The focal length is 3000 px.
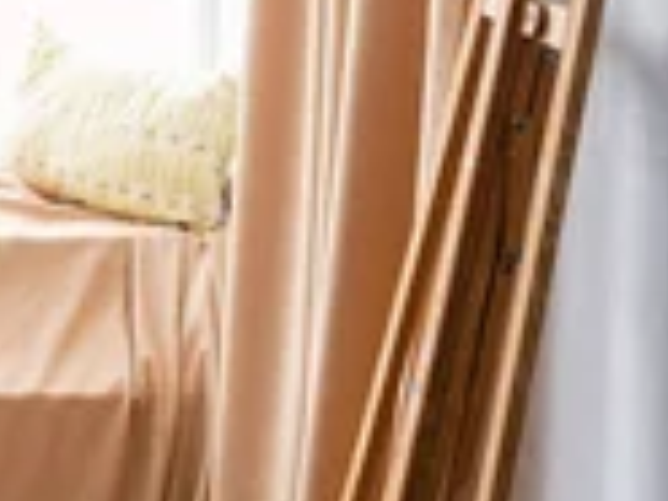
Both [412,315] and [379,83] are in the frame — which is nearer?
[412,315]

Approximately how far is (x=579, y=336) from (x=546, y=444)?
0.47 feet

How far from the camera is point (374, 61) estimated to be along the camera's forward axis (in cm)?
317

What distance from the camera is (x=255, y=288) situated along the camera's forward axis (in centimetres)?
365

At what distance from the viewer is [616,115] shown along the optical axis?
271 cm

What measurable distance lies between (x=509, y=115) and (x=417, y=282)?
0.19m

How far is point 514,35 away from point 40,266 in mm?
1625

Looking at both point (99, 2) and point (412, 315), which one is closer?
point (412, 315)

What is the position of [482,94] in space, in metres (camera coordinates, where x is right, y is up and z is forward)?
(0.12, 0.13, 2.54)

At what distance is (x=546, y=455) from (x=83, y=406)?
114 centimetres

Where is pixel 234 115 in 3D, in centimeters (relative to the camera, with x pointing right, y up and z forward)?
(-14, 18, 411)

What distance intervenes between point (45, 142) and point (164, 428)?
0.48 m

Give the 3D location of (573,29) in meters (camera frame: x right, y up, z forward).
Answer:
(0.19, 0.17, 2.40)

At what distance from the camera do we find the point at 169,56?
4621 millimetres

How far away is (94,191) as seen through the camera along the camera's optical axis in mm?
4132

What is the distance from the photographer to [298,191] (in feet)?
11.7

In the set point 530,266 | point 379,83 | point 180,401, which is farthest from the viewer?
point 180,401

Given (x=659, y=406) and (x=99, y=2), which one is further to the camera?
(x=99, y=2)

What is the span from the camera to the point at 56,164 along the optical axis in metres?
4.17

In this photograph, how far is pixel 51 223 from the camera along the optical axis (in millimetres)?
4105

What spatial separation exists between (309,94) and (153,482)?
699mm

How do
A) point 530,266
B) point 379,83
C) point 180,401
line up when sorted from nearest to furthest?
point 530,266
point 379,83
point 180,401

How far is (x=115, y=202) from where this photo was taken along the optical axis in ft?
13.5
